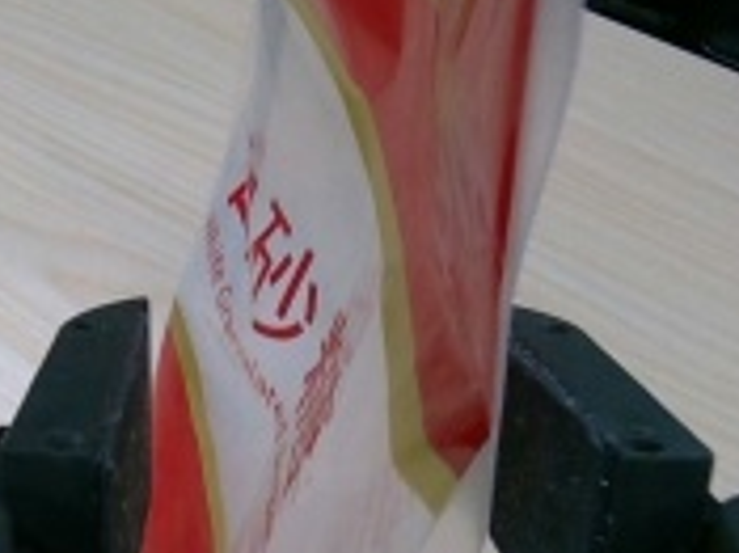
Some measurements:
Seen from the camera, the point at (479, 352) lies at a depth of 7.4 cm.
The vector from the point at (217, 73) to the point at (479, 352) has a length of 34.5 cm.
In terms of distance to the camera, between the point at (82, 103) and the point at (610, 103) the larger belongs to the point at (610, 103).
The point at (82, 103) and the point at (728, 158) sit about 29.4 cm from each other.
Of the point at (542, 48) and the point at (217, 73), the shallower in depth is the point at (542, 48).
